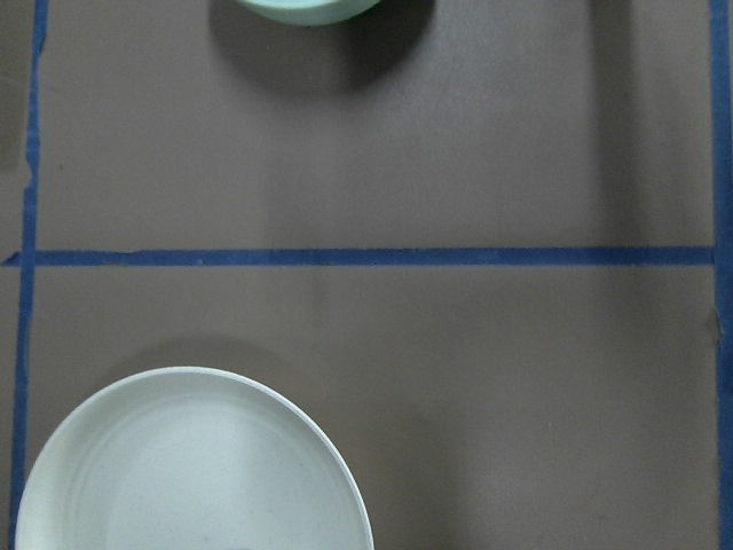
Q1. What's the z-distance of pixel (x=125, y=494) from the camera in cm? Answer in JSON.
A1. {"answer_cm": 31.7}

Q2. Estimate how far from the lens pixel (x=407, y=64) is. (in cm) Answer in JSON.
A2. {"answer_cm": 30.5}

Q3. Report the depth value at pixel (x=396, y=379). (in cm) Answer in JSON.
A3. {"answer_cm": 29.9}

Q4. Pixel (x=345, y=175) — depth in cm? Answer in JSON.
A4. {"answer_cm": 30.7}

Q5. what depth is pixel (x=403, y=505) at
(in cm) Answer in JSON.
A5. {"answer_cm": 29.7}

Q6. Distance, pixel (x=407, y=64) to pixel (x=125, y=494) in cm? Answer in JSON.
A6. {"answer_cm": 30.4}

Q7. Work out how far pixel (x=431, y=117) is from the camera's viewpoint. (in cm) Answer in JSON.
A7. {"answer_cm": 30.2}

